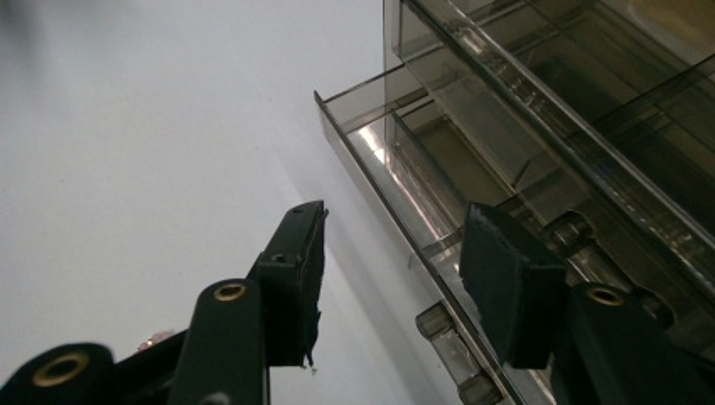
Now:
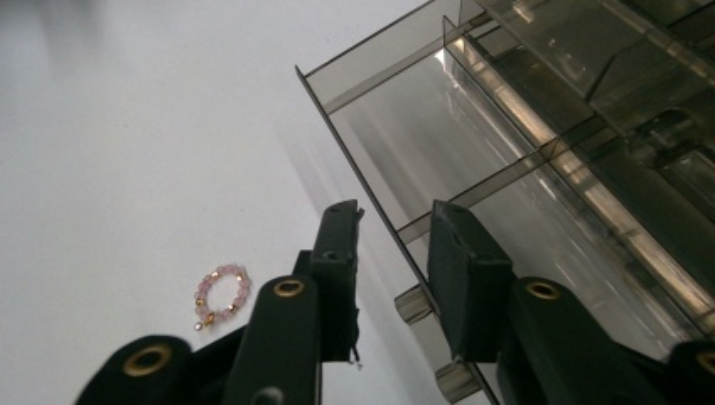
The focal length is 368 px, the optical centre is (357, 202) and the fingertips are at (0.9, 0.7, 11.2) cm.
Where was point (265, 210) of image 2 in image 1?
[205, 273]
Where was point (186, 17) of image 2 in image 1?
[129, 68]
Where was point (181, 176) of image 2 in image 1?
[119, 237]
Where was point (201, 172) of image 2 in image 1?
[141, 233]
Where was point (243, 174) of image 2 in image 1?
[184, 236]
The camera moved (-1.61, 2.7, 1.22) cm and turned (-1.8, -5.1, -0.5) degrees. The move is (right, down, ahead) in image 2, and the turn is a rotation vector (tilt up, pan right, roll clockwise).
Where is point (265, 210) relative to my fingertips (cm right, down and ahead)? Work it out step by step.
In image 1: (205, 273)
Lens distortion: small
Corrected for the turn = (205, 273) rotated by (1.8, 5.1, 0.5) degrees = (242, 258)
Shift in y = 258 - 210 = 48 px
Pixels from centre = 258 - 202 = 56 px
Depth = (focal length * move down - pixels from centre * move ahead) / shift = (368 * 2.7 - 56 * 1.22) / 48 = (993.6 - 68.32) / 48 = 925.28 / 48 = 19.3 cm
Right of the camera = (x - centre x) * depth / focal length = (265 - 357) * 19.3 / 368 = -4.8 cm
Down from the camera = (y - centre y) * depth / focal length = (210 - 202) * 19.3 / 368 = 0.4 cm
From the fingertips = (right, down, depth) - fingertips = (-4.8, 0.4, 19.3) - (0.9, 0.7, 11.2) = (-5.7, -0.3, 8.1) cm
Would the fingertips close on that exact spot? no
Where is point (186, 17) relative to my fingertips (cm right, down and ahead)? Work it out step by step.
In image 1: (129, 68)
Lens distortion: small
Corrected for the turn = (129, 68) rotated by (1.8, 5.1, 0.5) degrees = (171, 60)
Shift in y = 60 - 17 = 43 px
Pixels from centre = 60 - 202 = -142 px
Depth = (focal length * move down - pixels from centre * move ahead) / shift = (368 * 2.7 - (-142) * 1.22) / 43 = (993.6 - (-173.24)) / 43 = 1166.84 / 43 = 27.1 cm
Right of the camera ≈ -12.8 cm
Down from the camera ≈ -13.7 cm
From the fingertips = (right, down, depth) - fingertips = (-12.8, -13.7, 27.1) - (0.9, 0.7, 11.2) = (-13.7, -14.4, 15.9) cm
Would the fingertips close on that exact spot? no
